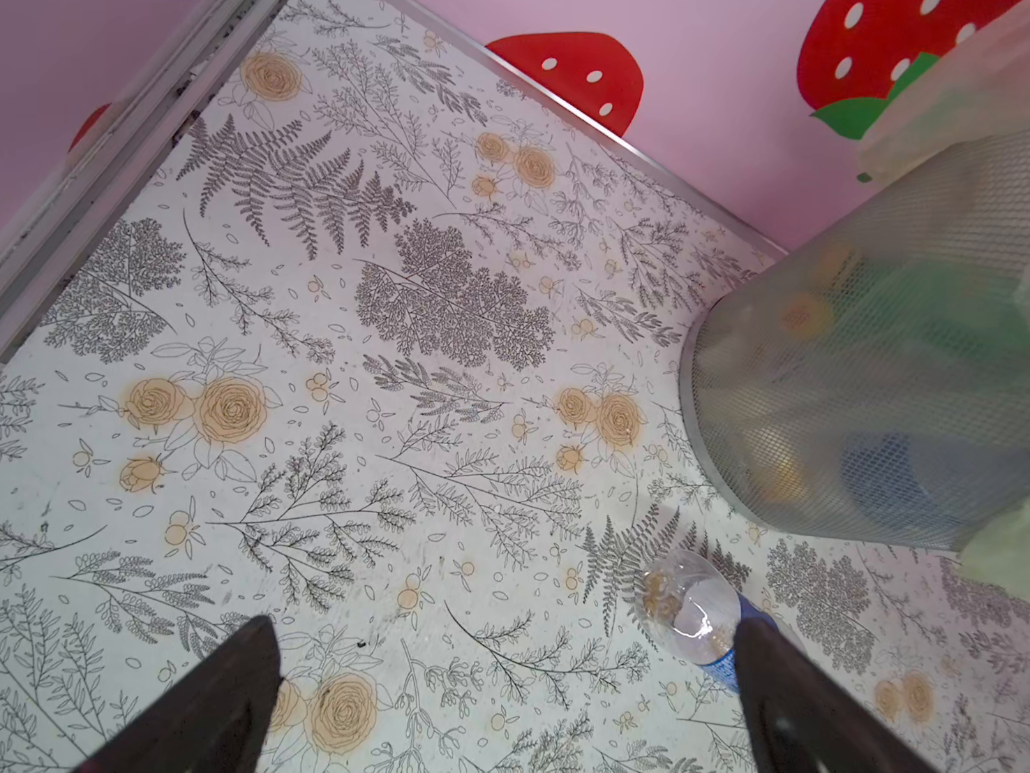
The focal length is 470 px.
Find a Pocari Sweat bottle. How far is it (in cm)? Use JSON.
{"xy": [689, 605], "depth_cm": 31.1}
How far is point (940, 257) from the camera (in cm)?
22.9
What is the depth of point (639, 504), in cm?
37.3
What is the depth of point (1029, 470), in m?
0.210
